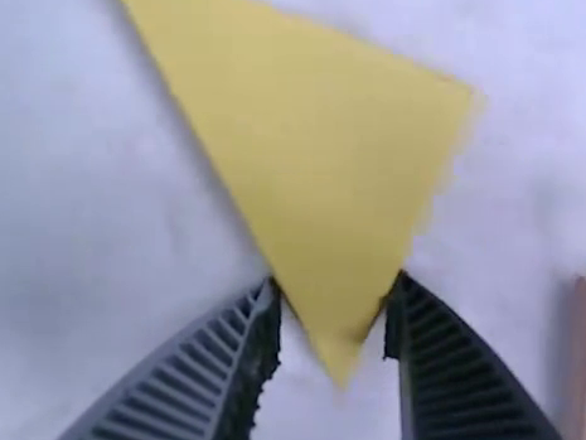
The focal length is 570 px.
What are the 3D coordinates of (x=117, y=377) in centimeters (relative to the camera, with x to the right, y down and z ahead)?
(-4.2, 3.8, 14.0)

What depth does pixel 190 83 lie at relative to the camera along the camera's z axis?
0.103 m

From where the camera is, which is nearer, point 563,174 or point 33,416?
point 563,174

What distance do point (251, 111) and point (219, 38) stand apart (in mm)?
14

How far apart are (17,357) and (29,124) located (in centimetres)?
5.8

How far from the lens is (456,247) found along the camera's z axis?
0.398 ft

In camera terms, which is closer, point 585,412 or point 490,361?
point 490,361

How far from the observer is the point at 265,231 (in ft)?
0.371

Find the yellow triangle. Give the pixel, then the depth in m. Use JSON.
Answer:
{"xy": [301, 134], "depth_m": 0.106}

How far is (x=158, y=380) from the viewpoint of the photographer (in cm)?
9.6

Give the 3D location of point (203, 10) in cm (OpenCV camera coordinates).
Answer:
(-1.6, -3.7, 9.9)

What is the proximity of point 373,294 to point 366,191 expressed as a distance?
0.023 meters

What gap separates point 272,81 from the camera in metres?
0.102

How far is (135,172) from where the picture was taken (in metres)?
0.118

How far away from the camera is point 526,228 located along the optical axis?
119 mm

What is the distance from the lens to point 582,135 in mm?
110

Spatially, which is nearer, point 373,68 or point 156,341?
point 373,68

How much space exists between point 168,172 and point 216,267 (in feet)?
0.078
